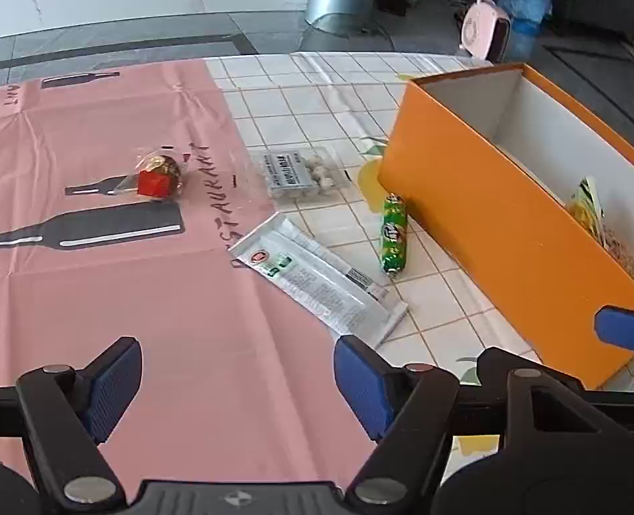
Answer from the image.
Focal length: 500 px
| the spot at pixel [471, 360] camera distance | 0.371 metres |
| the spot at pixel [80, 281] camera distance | 0.341 metres |
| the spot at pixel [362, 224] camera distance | 0.442 metres |
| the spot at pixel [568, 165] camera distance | 0.515 metres |
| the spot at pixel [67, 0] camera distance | 1.355 metres |
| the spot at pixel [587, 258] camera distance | 0.319 metres |
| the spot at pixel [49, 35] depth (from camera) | 1.369 metres |
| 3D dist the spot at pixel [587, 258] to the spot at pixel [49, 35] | 1.689 metres |
